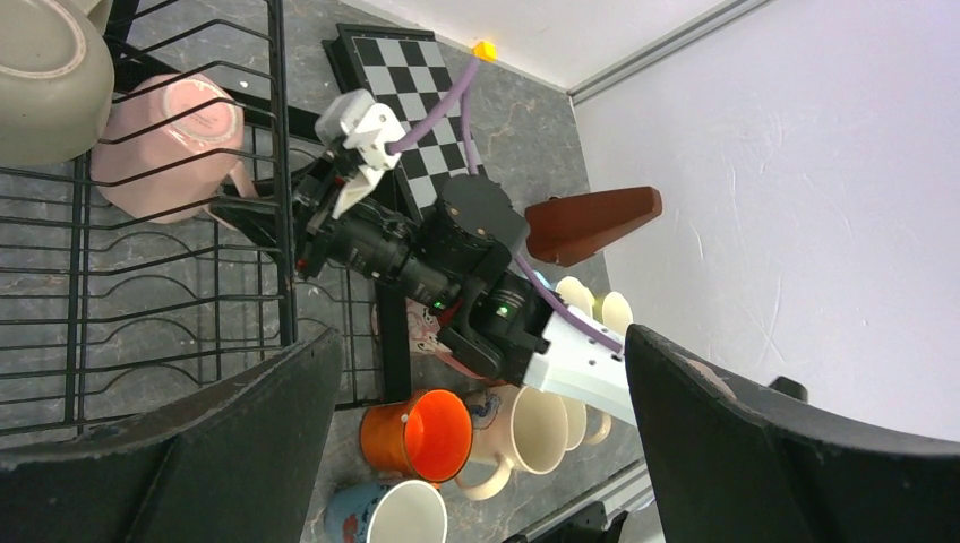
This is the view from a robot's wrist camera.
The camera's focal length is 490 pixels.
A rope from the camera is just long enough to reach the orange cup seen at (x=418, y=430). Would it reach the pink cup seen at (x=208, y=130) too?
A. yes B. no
A
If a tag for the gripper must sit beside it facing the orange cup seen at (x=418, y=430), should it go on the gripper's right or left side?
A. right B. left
B
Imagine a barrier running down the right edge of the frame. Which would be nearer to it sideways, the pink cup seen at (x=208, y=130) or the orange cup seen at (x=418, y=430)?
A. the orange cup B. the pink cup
A
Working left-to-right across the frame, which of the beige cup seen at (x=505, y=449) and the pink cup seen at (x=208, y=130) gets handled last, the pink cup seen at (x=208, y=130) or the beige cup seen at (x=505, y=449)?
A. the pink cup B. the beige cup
B
